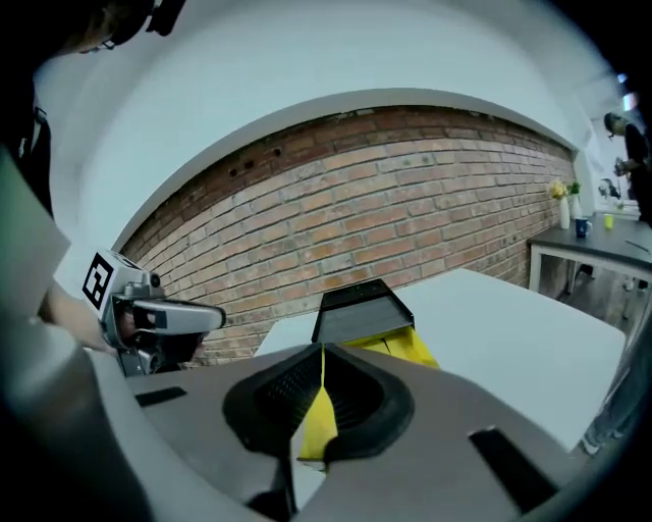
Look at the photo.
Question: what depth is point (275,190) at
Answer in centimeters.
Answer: 51.3 cm

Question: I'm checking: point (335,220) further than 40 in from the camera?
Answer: no

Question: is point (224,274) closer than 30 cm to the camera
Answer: no

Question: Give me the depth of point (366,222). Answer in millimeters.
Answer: 518 mm

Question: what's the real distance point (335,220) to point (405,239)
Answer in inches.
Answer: 10.4 in

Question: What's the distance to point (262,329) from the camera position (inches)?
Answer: 24.2 in

